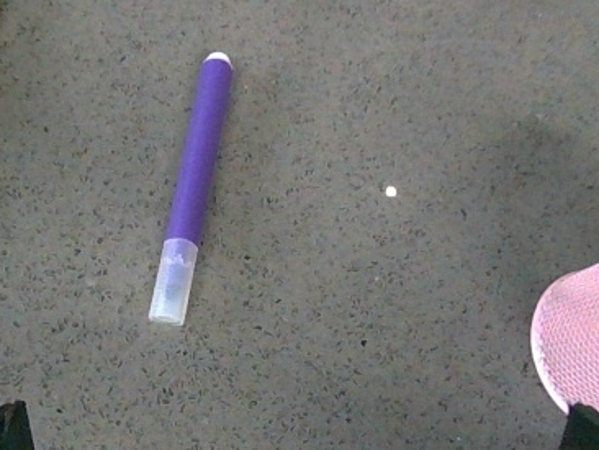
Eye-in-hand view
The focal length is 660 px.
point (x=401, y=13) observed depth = 37 centimetres
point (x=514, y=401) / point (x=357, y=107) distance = 16 centimetres
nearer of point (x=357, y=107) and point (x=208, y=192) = point (x=208, y=192)
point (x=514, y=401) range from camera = 30 centimetres
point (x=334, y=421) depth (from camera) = 28 centimetres
